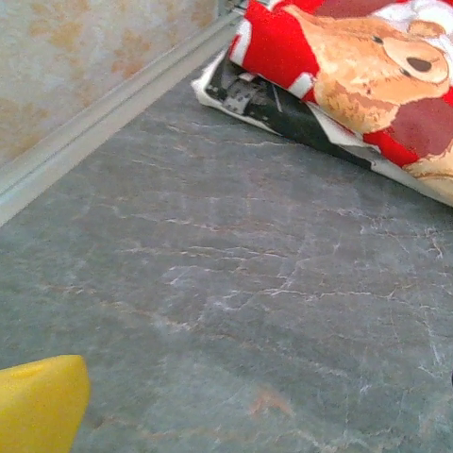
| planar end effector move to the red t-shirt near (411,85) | right: 8.5 centimetres, up: 5.2 centimetres |
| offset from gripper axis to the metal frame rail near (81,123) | left: 14.1 centimetres, up: 2.2 centimetres |
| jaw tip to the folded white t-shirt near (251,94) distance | 20.4 centimetres |
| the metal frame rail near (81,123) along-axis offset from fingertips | 21.0 centimetres |
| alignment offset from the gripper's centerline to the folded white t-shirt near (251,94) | left: 1.4 centimetres, up: 4.3 centimetres |
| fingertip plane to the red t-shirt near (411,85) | 17.0 centimetres |
